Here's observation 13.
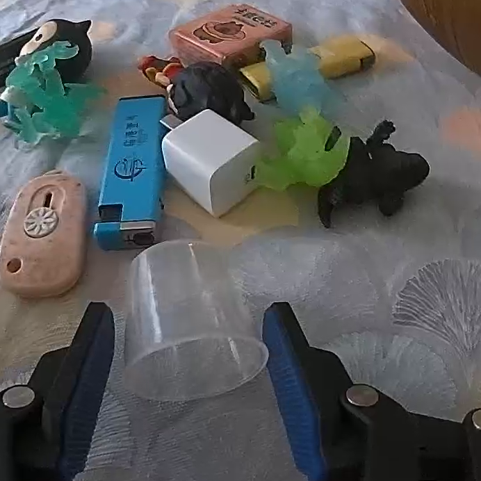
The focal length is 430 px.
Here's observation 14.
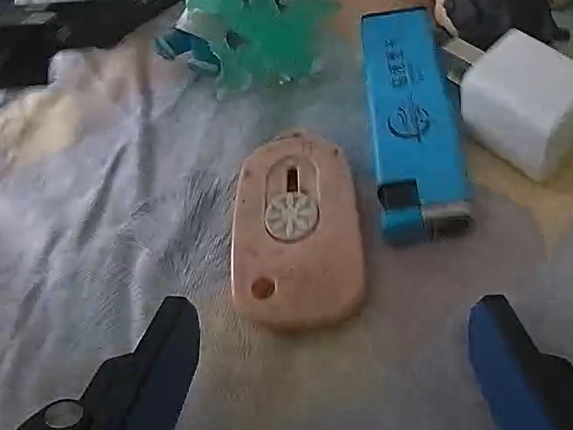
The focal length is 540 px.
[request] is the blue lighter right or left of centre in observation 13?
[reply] left
